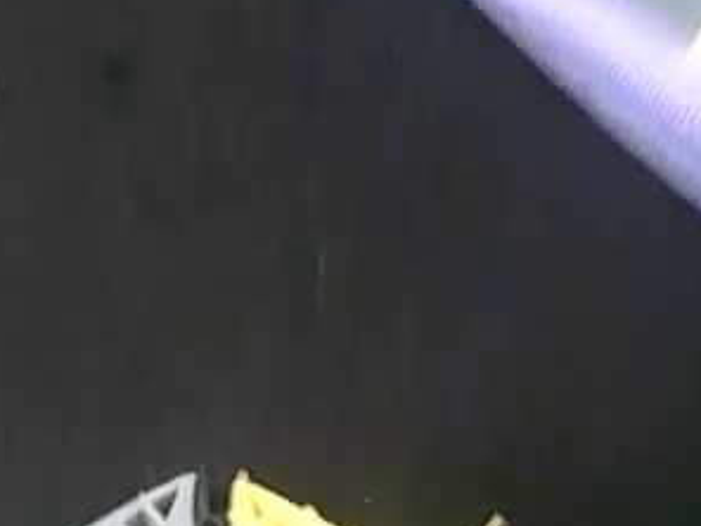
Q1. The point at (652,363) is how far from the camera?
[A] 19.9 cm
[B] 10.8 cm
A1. A

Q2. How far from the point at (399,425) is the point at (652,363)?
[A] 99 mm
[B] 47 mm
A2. B

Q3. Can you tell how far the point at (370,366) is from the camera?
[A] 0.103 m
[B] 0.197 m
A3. B

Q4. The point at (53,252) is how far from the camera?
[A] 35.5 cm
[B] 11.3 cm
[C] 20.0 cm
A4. C

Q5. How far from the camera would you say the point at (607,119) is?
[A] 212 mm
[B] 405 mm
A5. A

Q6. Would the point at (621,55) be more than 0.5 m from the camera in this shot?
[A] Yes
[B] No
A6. B

